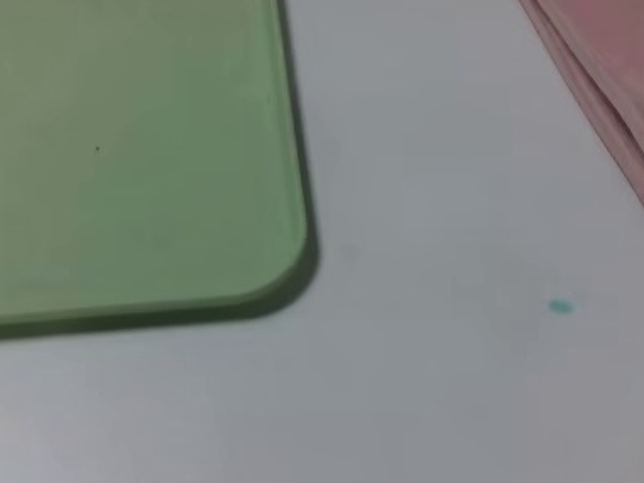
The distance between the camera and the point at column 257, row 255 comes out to 405 millimetres.
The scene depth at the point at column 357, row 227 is 417 millimetres.
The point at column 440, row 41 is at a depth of 472 millimetres.
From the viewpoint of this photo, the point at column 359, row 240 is 413 millimetres away.
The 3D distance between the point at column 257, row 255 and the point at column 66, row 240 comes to 76 millimetres.
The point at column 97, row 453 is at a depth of 362 millimetres.
